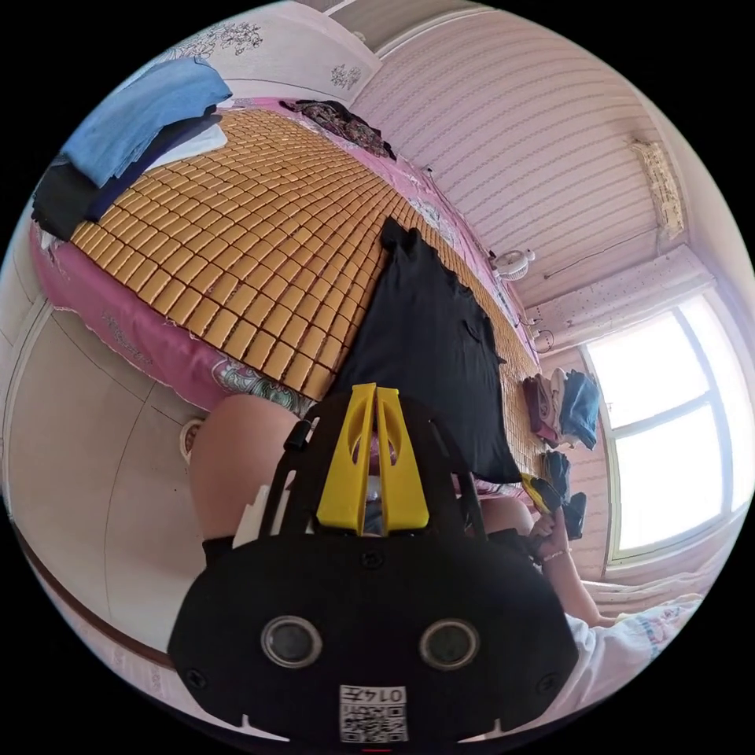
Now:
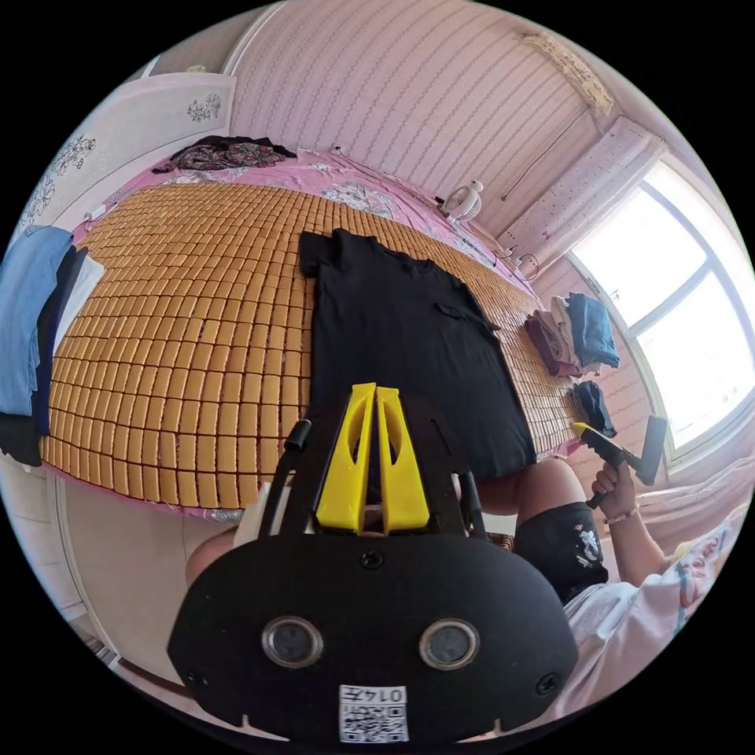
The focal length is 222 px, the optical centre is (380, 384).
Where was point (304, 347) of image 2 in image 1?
[367, 289]
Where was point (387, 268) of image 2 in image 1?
[439, 277]
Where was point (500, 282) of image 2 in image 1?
[516, 341]
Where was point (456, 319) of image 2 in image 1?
[475, 340]
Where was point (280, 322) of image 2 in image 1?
[356, 262]
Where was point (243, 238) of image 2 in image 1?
[345, 194]
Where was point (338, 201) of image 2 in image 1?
[418, 212]
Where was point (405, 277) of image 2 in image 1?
[449, 290]
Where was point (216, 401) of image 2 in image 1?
[287, 280]
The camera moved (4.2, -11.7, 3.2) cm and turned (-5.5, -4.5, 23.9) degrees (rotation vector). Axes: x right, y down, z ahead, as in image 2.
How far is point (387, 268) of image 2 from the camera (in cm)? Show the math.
In image 1: (439, 277)
Lens distortion: too large to triangulate
Estimated depth ≈ 47.1 cm
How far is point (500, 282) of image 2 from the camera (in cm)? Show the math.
In image 1: (516, 341)
Lens distortion: too large to triangulate
Estimated depth ≈ 86.1 cm
